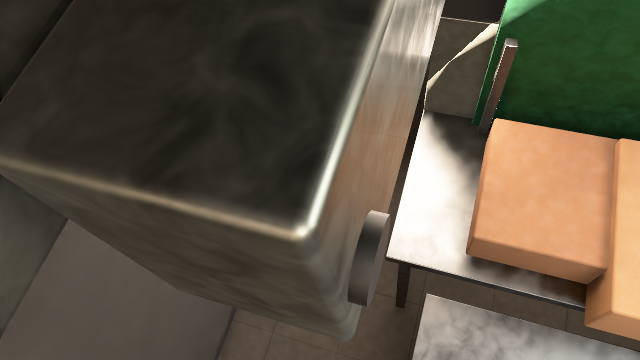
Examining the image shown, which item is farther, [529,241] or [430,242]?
[430,242]

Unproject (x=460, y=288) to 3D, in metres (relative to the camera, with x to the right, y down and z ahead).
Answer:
(0.755, 0.583, 2.550)

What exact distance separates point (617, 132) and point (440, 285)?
1213 mm

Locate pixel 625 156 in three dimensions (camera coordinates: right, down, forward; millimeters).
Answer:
(999, -77, 1552)

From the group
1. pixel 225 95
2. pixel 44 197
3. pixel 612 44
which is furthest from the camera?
pixel 612 44

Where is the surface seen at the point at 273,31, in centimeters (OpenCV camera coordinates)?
(-3.5, -11.0, 35.3)

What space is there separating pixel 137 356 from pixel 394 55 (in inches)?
68.02

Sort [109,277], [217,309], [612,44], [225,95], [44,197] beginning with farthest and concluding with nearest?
[217,309], [109,277], [612,44], [44,197], [225,95]

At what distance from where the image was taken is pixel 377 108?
1.306ft

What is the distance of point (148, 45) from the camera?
0.36m

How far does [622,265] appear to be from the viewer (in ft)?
4.59

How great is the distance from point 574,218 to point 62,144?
155.8 centimetres

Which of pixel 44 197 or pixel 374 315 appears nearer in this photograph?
pixel 44 197

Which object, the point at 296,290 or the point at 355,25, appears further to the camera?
the point at 296,290

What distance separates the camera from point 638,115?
5.254ft

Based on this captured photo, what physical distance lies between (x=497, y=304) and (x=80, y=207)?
2472 mm

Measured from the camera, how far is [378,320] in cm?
252.6

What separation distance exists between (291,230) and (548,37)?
1426mm

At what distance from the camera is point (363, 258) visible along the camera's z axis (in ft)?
1.49

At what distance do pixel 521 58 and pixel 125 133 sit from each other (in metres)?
1.49

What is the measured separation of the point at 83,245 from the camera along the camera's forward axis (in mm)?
1366

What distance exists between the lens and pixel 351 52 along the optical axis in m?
0.33

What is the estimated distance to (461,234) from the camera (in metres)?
1.73
